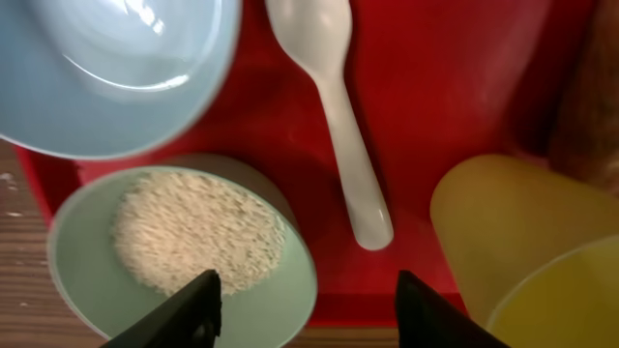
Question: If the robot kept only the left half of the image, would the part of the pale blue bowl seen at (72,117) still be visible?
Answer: yes

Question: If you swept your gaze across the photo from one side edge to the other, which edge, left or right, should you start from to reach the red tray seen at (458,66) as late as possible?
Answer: left

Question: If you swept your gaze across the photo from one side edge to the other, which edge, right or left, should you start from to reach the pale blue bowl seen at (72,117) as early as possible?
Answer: left

